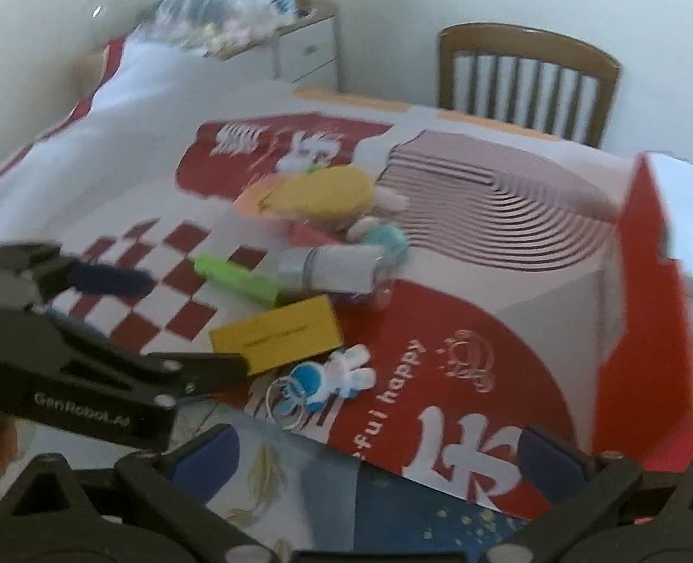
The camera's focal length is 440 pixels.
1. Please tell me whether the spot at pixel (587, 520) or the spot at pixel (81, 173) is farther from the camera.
The spot at pixel (81, 173)
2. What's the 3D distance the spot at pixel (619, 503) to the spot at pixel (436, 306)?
Approx. 22.6 cm
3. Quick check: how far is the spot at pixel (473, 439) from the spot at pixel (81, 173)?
Approx. 56.7 cm
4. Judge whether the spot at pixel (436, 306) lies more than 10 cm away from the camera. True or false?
True
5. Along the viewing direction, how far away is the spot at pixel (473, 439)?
Approx. 21.9 cm
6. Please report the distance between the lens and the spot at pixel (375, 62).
Approx. 116.1 cm
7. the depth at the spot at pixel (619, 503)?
Approx. 6.3 cm
